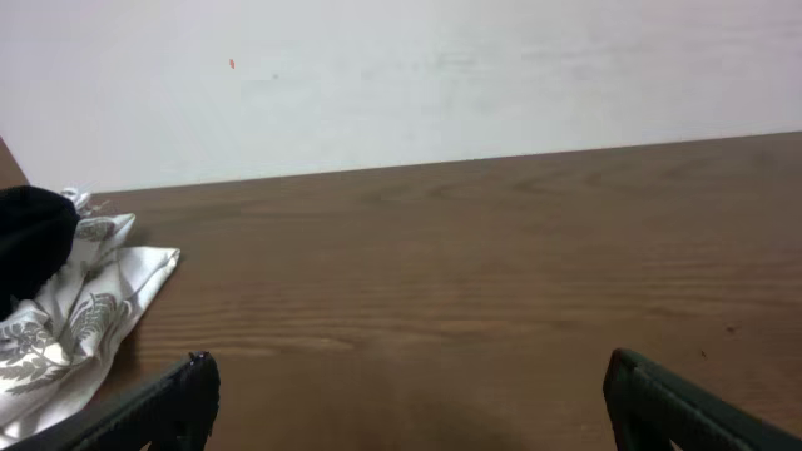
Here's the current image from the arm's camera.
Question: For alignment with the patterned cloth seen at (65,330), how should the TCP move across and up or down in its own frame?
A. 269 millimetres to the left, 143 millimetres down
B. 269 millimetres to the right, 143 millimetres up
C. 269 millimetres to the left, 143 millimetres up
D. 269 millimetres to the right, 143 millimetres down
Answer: A.

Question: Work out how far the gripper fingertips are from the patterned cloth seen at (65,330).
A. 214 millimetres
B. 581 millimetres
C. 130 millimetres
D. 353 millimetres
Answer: D.

